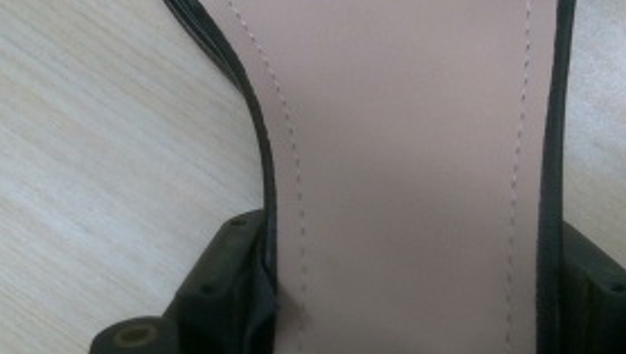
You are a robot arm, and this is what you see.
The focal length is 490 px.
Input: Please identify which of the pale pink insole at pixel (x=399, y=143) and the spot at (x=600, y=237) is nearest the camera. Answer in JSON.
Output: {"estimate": "pale pink insole at pixel (x=399, y=143)"}
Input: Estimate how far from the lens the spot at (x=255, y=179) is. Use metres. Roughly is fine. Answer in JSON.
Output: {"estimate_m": 0.11}
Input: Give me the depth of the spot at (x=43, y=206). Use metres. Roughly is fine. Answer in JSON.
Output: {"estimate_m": 0.12}
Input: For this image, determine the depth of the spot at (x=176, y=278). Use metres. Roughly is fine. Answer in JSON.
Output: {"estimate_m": 0.12}
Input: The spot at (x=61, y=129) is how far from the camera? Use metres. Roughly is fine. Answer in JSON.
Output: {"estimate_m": 0.12}
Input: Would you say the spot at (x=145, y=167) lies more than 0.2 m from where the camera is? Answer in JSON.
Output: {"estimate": false}
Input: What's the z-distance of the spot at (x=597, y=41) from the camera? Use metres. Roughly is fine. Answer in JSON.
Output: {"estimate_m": 0.10}
